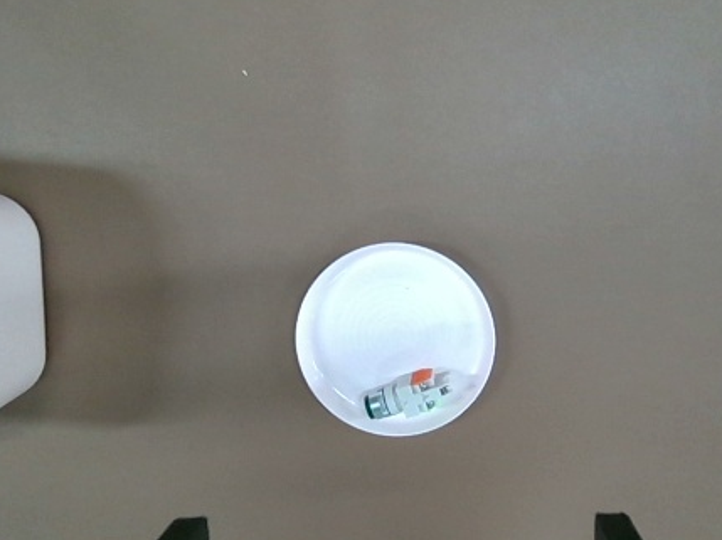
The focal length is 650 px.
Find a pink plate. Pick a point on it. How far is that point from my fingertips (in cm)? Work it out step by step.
Where the fingertips would meet: pixel (403, 527), depth: about 16.4 cm
Pink plate: pixel (391, 313), depth: about 61.2 cm
Ahead = object depth - fingertip depth = 61.2 - 16.4 = 44.8 cm
Right of the fingertips: about -4.1 cm
Down from the fingertips: about -3.8 cm
Total distance = sqrt(ahead^2 + right^2 + down^2) = sqrt(44.8^2 + (-4.1)^2 + (-3.8)^2) = 45.1 cm
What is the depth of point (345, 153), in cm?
59.0
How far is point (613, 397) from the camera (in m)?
0.625
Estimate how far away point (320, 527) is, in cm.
66.0
